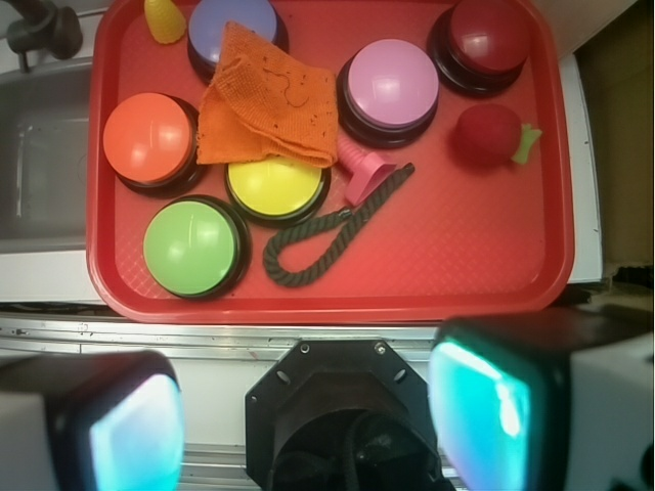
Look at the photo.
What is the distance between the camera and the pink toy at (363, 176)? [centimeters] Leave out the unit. 24.7
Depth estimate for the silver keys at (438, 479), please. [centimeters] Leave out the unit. No silver keys in view
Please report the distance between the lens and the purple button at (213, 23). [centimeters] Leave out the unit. 25.6
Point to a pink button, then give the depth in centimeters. (391, 82), 25.5 cm
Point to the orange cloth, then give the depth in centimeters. (268, 102), 22.1 cm
